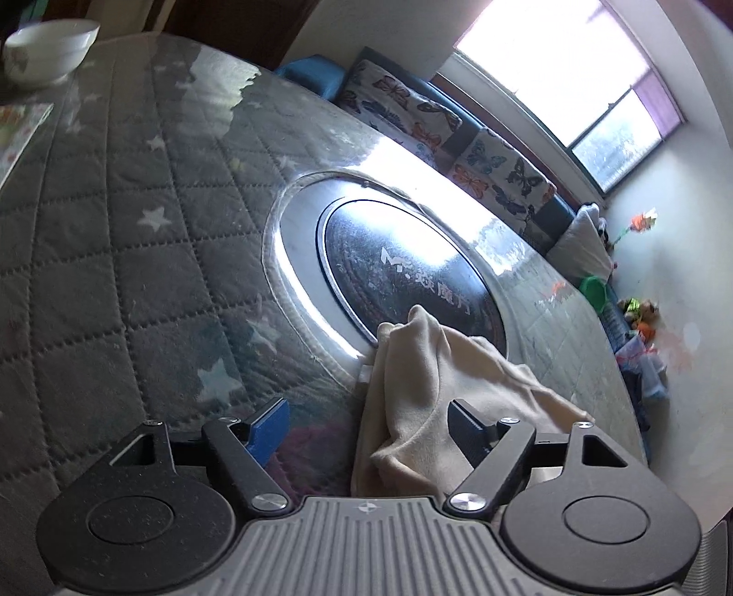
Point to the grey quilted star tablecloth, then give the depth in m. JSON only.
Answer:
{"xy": [115, 257], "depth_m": 0.154}

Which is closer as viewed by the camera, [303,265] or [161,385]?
[161,385]

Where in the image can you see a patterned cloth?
[19, 133]

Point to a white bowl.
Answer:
(51, 51)

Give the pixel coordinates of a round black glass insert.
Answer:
[403,271]

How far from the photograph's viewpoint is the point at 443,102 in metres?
1.52

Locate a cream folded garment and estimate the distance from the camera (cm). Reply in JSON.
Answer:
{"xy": [440, 394], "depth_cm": 19.6}

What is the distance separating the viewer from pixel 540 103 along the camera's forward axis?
82.03 inches

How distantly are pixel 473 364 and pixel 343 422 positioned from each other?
4.51 inches

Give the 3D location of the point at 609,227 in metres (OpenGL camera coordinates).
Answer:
(2.176, 0.854, -2.430)

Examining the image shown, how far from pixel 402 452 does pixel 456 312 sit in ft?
0.66

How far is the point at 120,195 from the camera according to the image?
175 mm

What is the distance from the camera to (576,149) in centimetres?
230.5

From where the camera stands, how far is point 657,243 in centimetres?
193.2

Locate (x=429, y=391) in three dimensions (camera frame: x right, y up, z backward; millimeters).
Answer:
(34, -39, -187)

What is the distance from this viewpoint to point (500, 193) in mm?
1726

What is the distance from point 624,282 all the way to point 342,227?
2.78 m

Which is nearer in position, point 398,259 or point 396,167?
point 398,259

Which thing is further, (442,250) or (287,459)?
(442,250)

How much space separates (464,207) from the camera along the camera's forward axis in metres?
0.54

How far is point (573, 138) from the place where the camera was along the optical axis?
7.356 feet

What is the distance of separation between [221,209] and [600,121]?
325.5 cm
